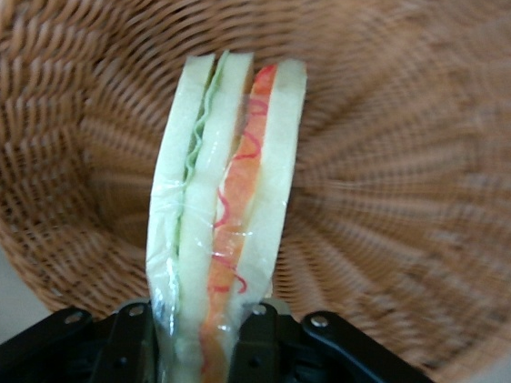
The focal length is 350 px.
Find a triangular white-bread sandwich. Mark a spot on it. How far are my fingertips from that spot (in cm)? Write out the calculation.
Where the fingertips would meet: at (213, 282), depth ≈ 16.3 cm
Triangular white-bread sandwich: at (217, 210), depth ≈ 11.7 cm
Forward = object depth − fingertip depth = 11.7 − 16.3 = -4.6 cm
Right of the fingertips ≈ 0.5 cm
Down from the fingertips ≈ -3.9 cm
Total distance = √(forward² + right² + down²) = √((-4.6)² + 0.5² + (-3.9)²) = 6.1 cm
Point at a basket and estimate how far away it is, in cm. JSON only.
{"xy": [405, 239], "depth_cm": 21.1}
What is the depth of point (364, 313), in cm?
23.0
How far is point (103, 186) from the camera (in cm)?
22.1
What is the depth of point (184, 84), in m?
0.13
